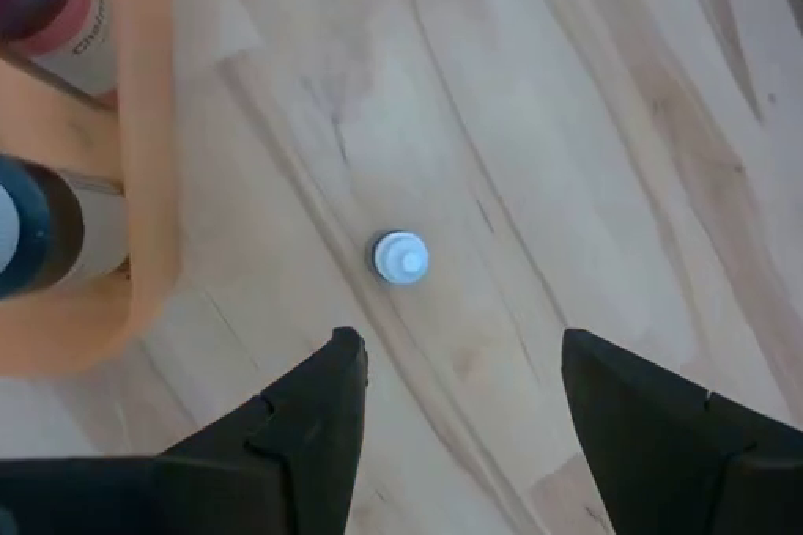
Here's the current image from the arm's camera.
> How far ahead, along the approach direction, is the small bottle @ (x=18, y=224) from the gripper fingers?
About 0.007 m
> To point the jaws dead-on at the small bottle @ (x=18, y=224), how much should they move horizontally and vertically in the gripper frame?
0.095 m to the left, 0.026 m up
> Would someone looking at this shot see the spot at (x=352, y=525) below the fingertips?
Yes
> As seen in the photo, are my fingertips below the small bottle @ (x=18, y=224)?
Yes
